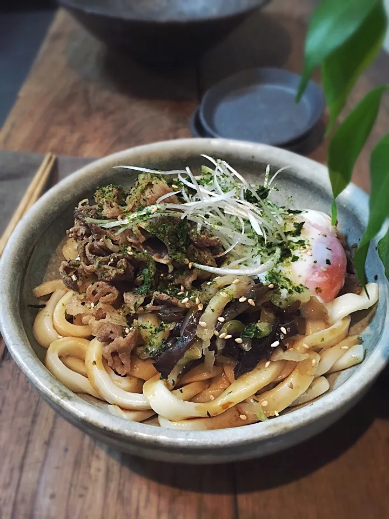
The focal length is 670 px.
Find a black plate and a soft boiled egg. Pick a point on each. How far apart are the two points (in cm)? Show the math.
Black plate: at (292, 146), depth ≈ 46.0 cm
Soft boiled egg: at (318, 257), depth ≈ 32.8 cm
Gap in the image plane ≈ 7.7 cm
Depth gap = 46.0 − 32.8 = 13.2 cm
Distance = √(gap in the image plane² + depth gap²) = √(7.7² + 13.2²) = 15.3 cm
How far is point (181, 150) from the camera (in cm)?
37.1
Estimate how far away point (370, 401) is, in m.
0.34
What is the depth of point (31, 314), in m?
0.33
